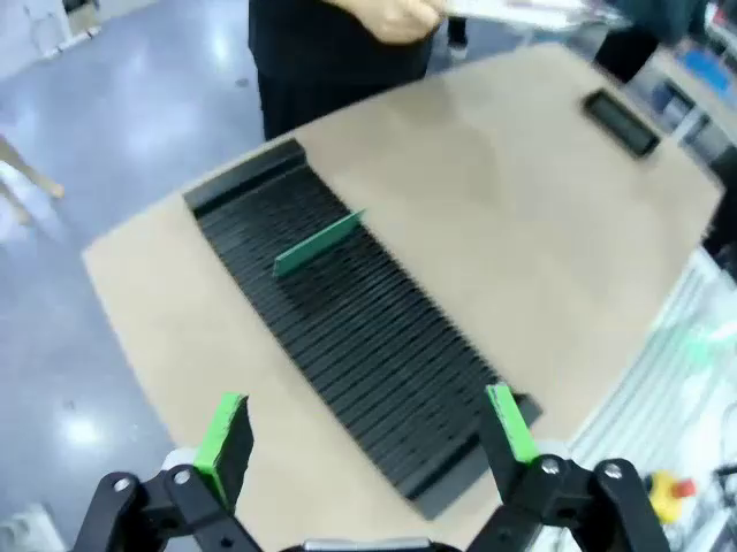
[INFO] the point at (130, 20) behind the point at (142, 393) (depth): 0.985 m.
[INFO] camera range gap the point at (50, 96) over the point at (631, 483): 1.764 m.
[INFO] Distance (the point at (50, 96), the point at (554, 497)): 2.927 m.
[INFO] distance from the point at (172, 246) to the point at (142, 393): 1.014 m.
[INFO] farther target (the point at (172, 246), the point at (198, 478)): The point at (172, 246).
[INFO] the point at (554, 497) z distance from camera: 0.084 m.
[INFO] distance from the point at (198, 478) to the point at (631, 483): 0.109 m.
